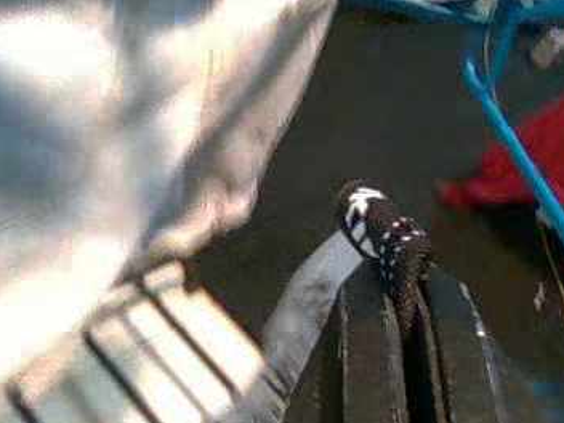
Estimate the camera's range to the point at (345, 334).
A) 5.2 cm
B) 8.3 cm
B
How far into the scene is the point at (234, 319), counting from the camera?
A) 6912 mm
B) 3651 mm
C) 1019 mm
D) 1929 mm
C
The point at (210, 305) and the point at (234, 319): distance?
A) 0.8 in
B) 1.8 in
B
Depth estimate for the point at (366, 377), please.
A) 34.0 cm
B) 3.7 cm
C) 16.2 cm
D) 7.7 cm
D
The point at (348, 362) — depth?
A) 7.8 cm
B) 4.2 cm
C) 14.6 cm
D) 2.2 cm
A
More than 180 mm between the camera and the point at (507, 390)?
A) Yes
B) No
B
